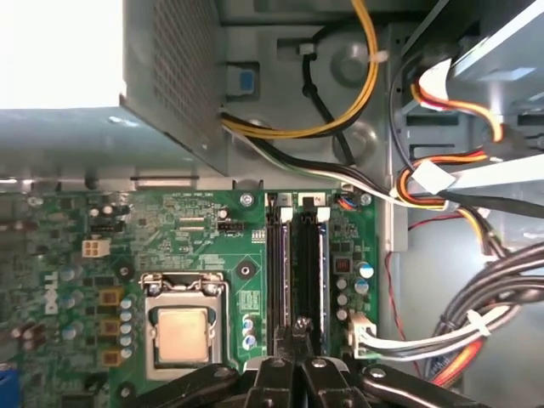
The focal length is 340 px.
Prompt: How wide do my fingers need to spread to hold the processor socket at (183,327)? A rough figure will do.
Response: 3 cm

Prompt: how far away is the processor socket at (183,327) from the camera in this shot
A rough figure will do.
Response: 20 cm

